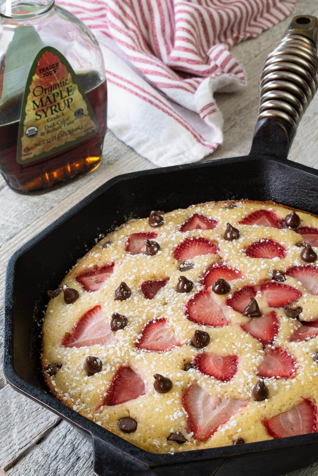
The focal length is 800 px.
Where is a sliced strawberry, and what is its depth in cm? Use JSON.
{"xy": [208, 411], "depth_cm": 46.5}
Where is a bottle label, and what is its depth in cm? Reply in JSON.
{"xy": [53, 109], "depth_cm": 61.4}
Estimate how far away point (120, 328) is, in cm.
50.2
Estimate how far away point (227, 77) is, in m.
0.72
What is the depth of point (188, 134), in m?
0.69
